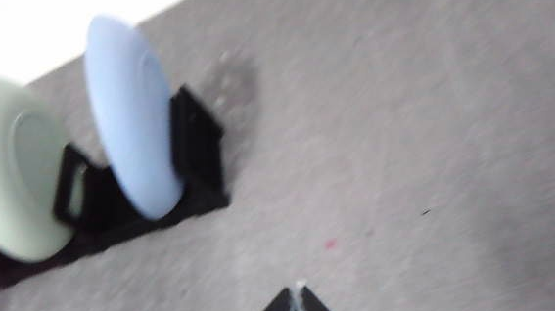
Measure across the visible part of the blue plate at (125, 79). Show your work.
True size ≈ 17.4 cm
Edges: (111, 17), (159, 217)
Size in pixels = √((159 − 111)² + (217 − 17)²) = 206 px
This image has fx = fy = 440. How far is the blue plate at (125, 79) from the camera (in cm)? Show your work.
Depth = focal length × true size ÷ size in pixels = 440 × 17.4 ÷ 206 = 37.2 cm
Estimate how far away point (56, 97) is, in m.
0.72
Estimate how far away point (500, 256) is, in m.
0.34
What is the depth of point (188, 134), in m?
0.44
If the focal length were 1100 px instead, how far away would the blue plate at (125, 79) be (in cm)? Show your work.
Depth = focal length × true size ÷ size in pixels = 1100 × 17.4 ÷ 206 = 92.9 cm
